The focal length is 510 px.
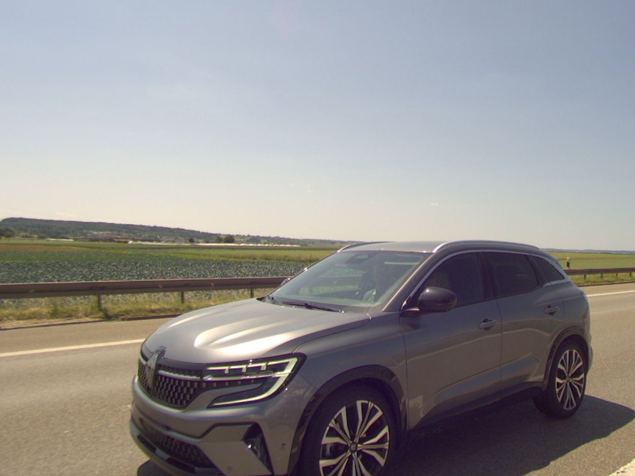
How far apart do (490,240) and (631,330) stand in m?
7.17

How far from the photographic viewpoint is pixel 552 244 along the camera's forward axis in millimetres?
5126

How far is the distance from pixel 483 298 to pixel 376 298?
3.45ft

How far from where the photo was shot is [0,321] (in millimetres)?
11038

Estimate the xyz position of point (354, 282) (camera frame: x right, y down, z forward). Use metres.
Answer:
(0.37, 0.42, 4.94)

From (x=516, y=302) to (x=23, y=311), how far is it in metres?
11.5

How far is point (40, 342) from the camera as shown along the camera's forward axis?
29.3 ft

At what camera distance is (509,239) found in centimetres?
450

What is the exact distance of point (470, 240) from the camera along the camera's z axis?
5.10 m

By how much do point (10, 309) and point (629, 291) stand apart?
21.3 m

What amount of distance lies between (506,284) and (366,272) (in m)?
1.34

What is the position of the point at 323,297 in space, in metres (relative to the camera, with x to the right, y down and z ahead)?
(0.07, 0.55, 4.82)

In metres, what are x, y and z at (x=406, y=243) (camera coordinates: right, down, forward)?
(0.94, 0.06, 5.26)

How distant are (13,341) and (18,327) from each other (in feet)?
6.35

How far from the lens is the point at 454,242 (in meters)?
4.51

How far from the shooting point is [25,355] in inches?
305

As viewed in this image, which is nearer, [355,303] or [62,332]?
[355,303]

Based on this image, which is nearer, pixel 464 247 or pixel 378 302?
pixel 378 302

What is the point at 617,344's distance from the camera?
8043 mm

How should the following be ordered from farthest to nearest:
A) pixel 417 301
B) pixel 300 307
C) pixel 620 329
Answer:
pixel 620 329, pixel 300 307, pixel 417 301

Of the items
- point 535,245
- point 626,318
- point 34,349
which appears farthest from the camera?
point 626,318

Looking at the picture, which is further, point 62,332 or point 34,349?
point 62,332

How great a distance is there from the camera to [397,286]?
212 inches
